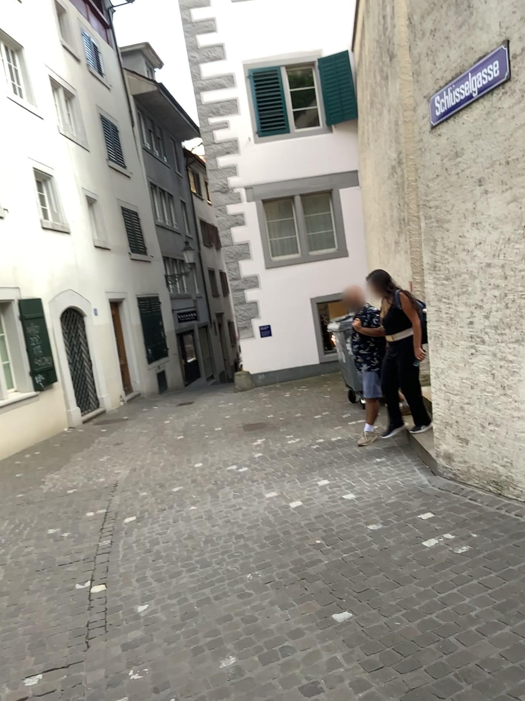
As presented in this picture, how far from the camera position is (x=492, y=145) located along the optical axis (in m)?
3.38

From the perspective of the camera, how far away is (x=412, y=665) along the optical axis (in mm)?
2217

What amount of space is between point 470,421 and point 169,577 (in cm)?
221

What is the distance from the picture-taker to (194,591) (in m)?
3.40

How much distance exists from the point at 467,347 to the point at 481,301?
1.15 feet

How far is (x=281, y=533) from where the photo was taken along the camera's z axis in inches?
158

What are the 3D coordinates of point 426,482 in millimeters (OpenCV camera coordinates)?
(1230, 1033, 4344)

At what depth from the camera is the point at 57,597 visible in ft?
12.4

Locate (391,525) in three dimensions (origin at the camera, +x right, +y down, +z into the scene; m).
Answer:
(0.82, 1.16, 3.70)

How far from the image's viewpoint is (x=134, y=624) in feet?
10.4

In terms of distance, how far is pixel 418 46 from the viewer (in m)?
4.11

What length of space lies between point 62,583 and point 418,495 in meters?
2.54

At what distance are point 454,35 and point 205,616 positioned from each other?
372cm

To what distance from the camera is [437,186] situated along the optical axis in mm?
3988

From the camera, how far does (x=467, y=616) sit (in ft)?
8.07

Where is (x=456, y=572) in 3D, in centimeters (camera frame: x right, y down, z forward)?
(96, 113, 288)
